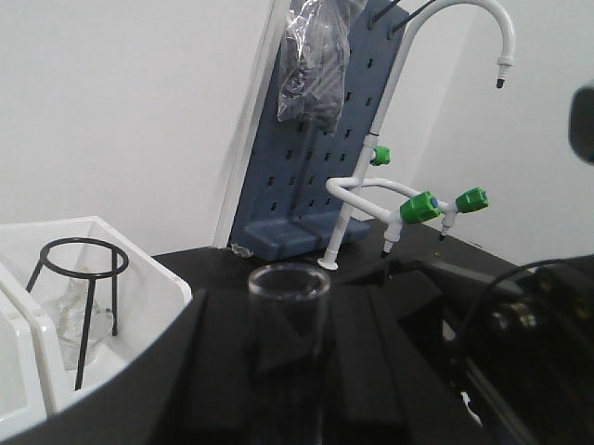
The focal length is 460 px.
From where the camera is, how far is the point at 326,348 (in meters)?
0.09

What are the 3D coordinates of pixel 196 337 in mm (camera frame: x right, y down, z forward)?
(-18, 27, 94)

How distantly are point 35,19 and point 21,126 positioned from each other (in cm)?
12.1

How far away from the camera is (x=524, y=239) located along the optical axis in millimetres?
1310

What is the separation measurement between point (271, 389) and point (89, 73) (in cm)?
57.3

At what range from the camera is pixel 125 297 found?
51.6 cm

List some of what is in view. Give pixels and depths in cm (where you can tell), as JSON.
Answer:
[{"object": "white tap", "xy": [506, 44], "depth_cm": 70.7}, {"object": "wire tripod", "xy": [88, 311]}]

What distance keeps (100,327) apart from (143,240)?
286 millimetres

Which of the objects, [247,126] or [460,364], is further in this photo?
[247,126]

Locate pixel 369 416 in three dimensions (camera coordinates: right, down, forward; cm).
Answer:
(1.3, 3.2, 6.9)

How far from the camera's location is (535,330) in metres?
0.12

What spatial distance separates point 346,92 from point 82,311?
695mm

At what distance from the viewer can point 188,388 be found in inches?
3.07

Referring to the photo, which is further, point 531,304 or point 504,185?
point 504,185

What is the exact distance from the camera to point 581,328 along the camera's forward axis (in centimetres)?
10.9

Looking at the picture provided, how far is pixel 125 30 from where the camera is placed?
22.99 inches

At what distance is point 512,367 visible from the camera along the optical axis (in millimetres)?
123

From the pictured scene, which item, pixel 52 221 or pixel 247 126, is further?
pixel 247 126
